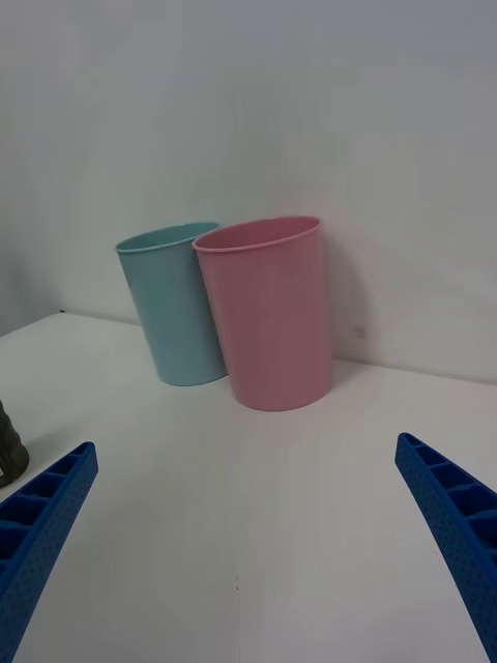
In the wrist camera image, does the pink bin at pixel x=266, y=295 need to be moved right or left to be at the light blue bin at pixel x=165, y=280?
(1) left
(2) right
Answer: 1
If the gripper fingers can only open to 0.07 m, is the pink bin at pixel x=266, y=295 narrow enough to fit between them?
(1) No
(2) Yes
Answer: 1
